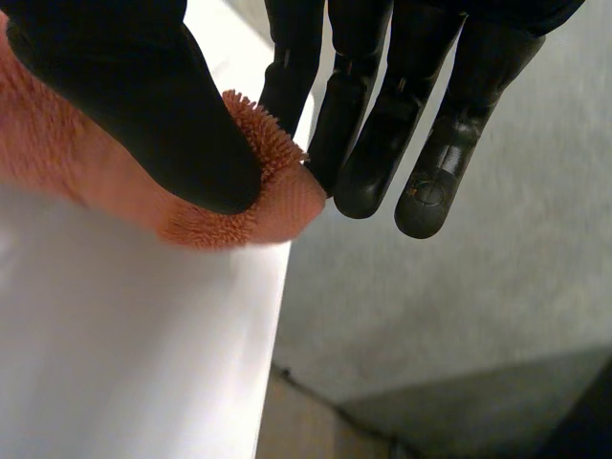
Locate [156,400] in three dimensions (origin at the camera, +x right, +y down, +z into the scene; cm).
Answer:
(-6.1, 7.3, 15.6)

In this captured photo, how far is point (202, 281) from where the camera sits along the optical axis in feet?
0.680

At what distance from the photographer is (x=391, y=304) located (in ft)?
3.192

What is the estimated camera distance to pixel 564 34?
0.561 meters

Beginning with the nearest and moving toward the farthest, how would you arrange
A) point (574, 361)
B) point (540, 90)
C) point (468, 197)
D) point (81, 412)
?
point (81, 412)
point (540, 90)
point (468, 197)
point (574, 361)

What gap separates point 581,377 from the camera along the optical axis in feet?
3.163

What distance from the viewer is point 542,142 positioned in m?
0.649

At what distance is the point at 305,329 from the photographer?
1126mm

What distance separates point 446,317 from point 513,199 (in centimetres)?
36.8

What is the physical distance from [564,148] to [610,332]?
50.0 cm

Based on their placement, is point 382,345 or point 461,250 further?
point 382,345

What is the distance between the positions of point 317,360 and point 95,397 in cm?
113.9

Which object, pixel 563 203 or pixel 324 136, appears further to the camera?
pixel 563 203

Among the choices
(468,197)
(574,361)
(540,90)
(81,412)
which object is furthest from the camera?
(574,361)

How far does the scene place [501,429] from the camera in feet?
3.930

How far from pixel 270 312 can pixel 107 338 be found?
105 mm

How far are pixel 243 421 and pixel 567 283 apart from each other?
0.859m

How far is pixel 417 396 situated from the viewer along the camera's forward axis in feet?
3.931

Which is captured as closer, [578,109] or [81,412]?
[81,412]

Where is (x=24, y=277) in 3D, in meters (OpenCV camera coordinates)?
(-0.106, 0.020, 0.142)

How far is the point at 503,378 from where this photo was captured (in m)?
1.043

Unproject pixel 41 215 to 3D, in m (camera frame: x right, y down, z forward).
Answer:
(-0.109, -0.004, 0.156)

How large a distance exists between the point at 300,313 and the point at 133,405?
37.56 inches
